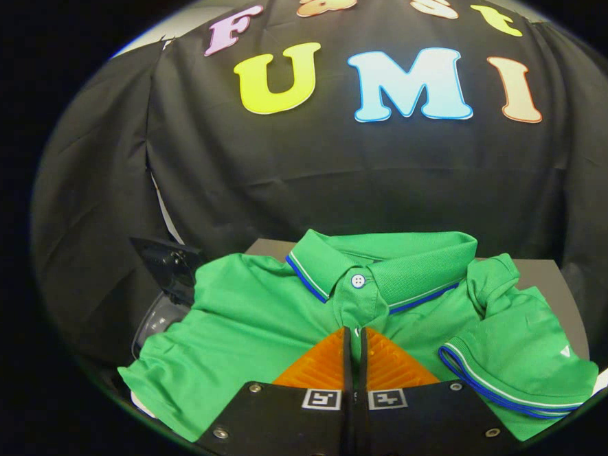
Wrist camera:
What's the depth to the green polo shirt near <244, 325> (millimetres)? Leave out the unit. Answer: 181
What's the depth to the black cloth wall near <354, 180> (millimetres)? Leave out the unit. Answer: 710
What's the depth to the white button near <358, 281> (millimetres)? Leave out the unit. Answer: 165
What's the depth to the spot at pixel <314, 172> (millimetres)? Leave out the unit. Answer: 739
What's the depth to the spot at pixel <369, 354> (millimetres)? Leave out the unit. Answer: 102
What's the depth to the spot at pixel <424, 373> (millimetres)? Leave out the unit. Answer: 72
